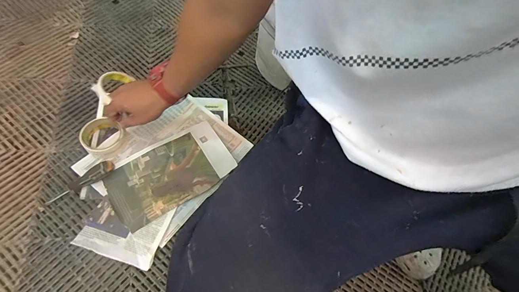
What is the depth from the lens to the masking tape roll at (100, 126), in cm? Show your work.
Edges: (88, 122), (118, 152)
Physical size across the line of sight ≈ 10.0 cm
Apparent size = √((118 − 88)² + (152 − 122)²) = 42 px
Focal length ≈ 280 px
Distance from the camera = focal length × physical size / apparent size = 280 × 10.0 / 42 = 66.7 cm
